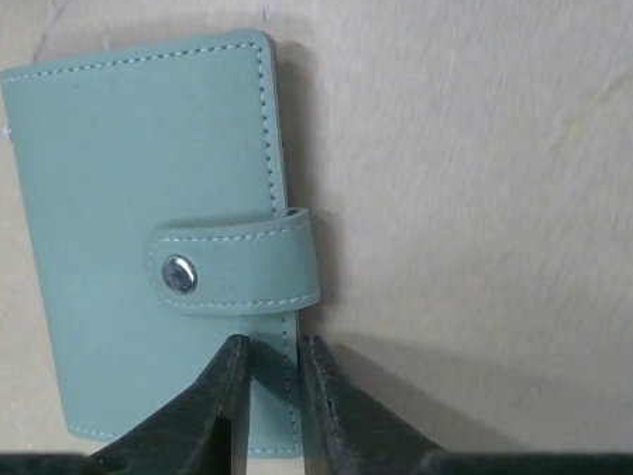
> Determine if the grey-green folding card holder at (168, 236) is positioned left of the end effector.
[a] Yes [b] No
a
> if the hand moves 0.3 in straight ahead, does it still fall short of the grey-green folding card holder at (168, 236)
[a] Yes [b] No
a
